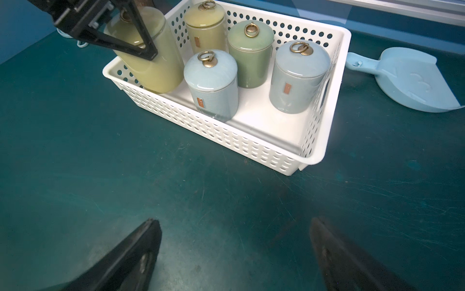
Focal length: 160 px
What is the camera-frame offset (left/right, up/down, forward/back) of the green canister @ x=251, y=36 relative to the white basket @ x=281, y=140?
left by 0.056 metres, up by 0.159 metres, back by 0.017 metres
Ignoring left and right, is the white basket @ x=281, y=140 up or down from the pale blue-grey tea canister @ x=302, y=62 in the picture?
down
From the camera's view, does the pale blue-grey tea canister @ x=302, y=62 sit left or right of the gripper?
right
